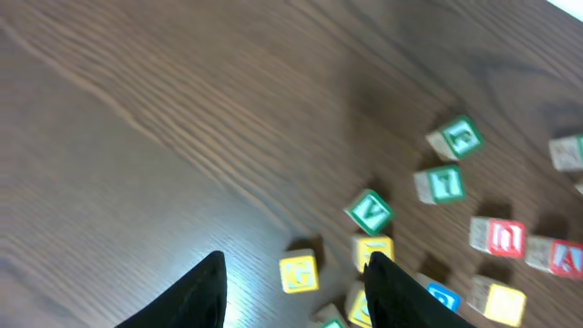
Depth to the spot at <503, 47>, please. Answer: 0.304 m
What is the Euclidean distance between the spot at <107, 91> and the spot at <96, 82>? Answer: 0.016 m
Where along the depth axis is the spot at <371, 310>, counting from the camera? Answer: 0.090 m
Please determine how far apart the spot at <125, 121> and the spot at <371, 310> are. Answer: 0.308 m
